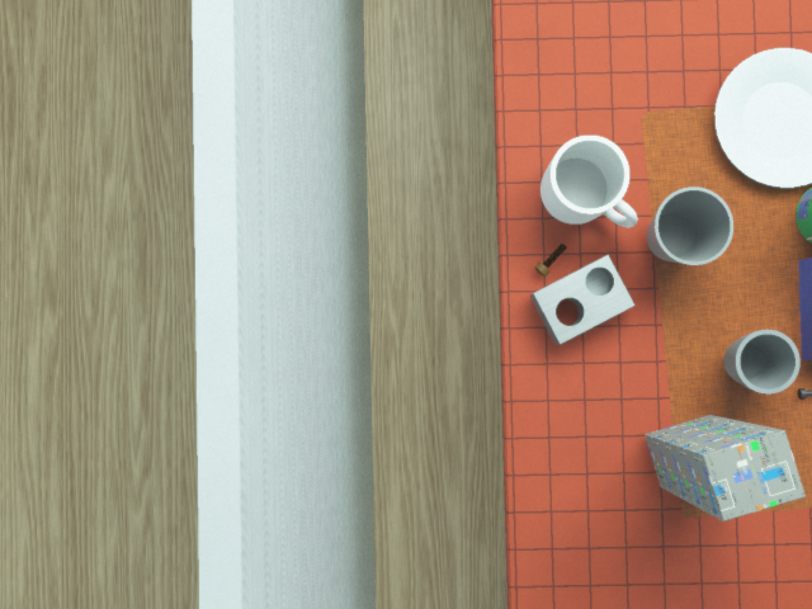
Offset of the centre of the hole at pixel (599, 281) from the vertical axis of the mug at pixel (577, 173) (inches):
3.9
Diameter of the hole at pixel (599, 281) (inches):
1.1
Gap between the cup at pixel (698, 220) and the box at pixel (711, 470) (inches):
5.8
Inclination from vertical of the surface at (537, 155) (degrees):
90
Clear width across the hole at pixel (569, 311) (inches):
1.1
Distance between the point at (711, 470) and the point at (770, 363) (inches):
9.7
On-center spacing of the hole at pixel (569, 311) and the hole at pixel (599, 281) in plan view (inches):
1.7
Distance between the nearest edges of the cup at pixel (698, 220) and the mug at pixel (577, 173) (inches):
0.6
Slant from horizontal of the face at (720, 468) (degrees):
0
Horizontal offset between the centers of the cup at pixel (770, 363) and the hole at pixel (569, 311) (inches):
7.4
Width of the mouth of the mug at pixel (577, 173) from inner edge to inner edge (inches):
2.6
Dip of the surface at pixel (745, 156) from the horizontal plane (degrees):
23
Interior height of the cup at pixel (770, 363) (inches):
2.5
